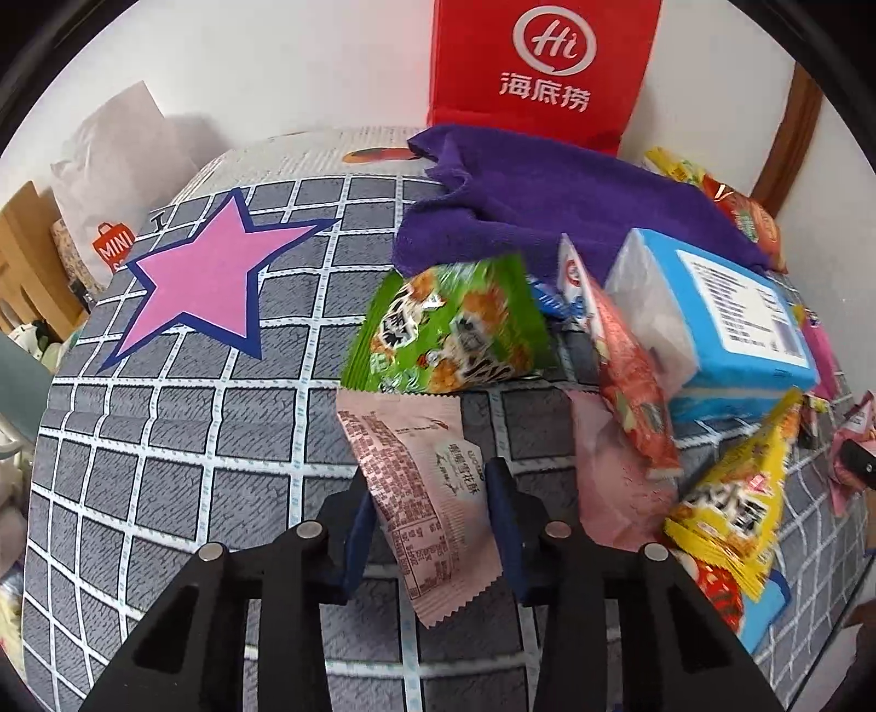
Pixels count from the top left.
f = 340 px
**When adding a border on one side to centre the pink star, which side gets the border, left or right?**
Left.

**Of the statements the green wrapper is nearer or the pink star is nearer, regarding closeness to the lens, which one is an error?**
The pink star is nearer.

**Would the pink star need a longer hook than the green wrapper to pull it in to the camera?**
Yes.

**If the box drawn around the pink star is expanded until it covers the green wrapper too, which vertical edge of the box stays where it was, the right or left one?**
Left.

